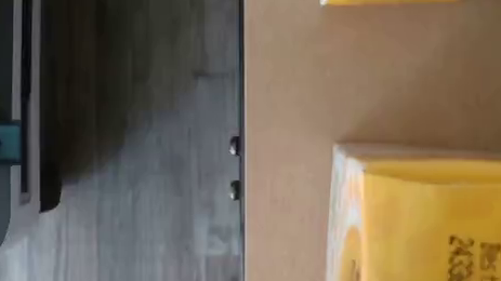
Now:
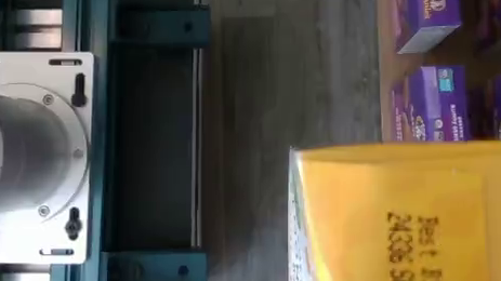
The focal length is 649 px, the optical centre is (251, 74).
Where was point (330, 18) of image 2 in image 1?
out of view
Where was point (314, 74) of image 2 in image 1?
out of view
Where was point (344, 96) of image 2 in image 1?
[217, 1]
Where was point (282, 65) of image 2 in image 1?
out of view
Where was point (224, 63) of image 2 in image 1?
out of view
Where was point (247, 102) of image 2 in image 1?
[119, 6]
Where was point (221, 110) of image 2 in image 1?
[93, 15]
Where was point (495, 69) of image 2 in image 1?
out of view
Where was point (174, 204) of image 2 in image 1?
out of view
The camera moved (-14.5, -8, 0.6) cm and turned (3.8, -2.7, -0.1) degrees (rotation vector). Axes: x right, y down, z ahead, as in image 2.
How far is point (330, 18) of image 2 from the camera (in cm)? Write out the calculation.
In image 1: out of view, so can't triangulate
Estimated depth ≈ 100.8 cm
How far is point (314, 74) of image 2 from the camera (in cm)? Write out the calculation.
In image 1: out of view, so can't triangulate
Estimated depth ≈ 99.5 cm
